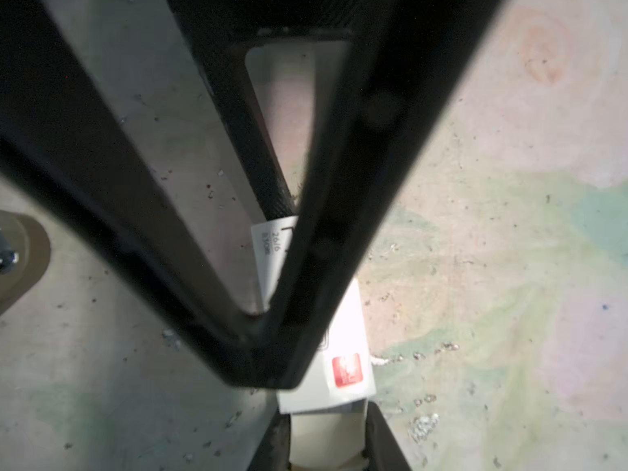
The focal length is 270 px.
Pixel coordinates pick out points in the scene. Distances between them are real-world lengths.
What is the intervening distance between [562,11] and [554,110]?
3.5 centimetres

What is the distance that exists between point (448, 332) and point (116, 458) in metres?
0.128

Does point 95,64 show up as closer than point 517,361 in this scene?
No

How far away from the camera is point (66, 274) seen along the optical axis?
105 millimetres

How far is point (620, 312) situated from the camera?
9.2 centimetres

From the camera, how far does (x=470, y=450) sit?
0.090 meters

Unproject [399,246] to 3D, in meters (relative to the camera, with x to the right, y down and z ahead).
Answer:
(0.031, 0.004, 0.099)

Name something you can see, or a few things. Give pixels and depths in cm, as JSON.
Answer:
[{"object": "small tan stapler", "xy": [9, 260], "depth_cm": 9.8}, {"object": "cream tray", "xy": [322, 446], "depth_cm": 7.8}]

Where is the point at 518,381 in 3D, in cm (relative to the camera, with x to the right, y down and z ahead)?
(7.3, 4.9, 9.2)

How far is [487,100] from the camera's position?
10.3 centimetres

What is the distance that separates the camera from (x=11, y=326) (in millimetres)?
105

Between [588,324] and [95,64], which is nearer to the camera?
[588,324]

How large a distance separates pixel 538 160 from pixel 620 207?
3.3 cm

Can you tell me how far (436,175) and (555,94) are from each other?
0.053m

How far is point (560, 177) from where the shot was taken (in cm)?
9.8

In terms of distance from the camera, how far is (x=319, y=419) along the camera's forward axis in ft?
0.264

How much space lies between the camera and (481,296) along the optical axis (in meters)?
0.095
